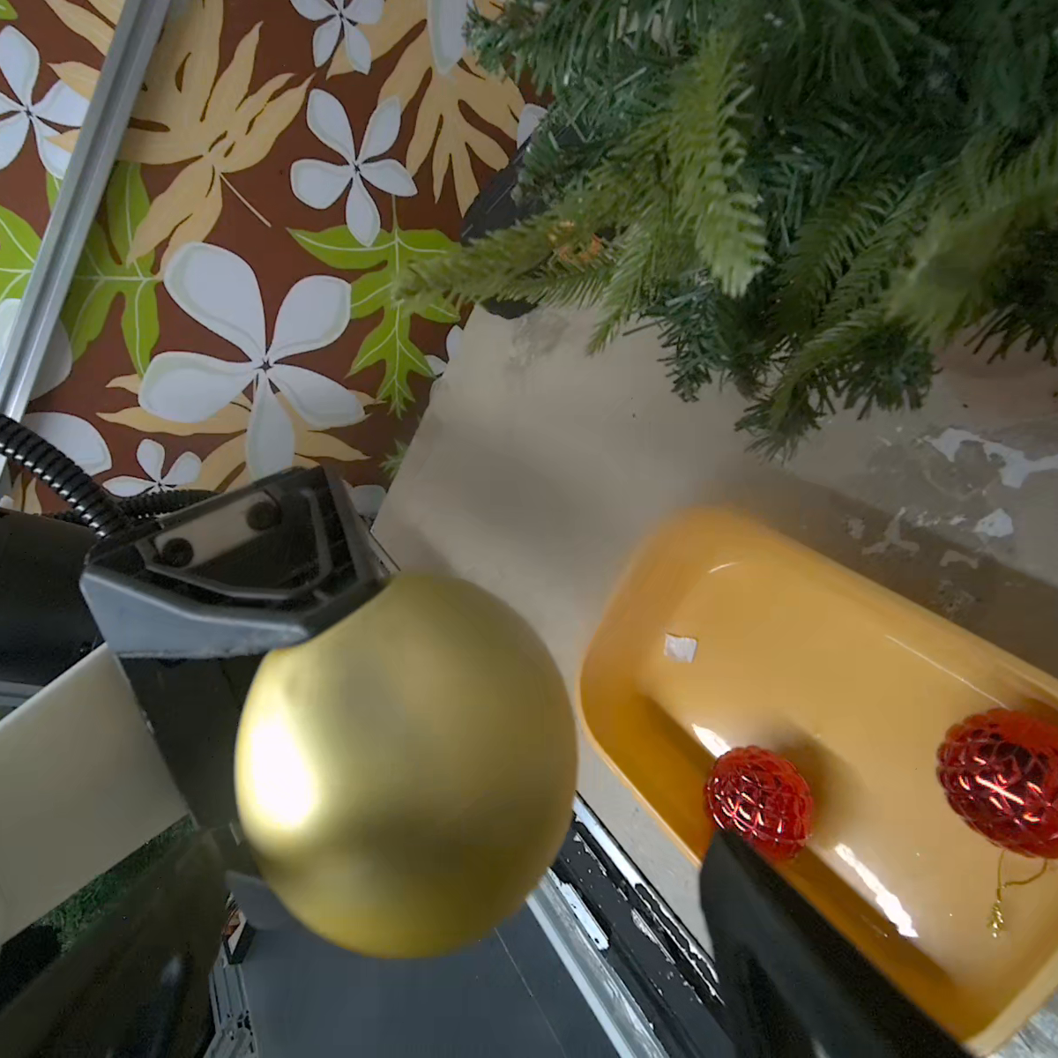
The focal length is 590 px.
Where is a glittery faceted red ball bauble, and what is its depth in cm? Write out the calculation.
Location: (1028, 784)
Edges: (997, 844), (1055, 724)
Size in pixels = √((1055 - 997)² + (844 - 724)²) = 133 px
Physical size ≈ 5.2 cm
Depth = focal length · physical size / size in pixels = 590 · 5.2 / 133 = 23.1 cm
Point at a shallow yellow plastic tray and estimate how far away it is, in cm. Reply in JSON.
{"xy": [828, 674], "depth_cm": 34.5}
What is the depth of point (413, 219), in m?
0.722
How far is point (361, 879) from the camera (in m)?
0.098
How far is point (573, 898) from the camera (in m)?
0.435
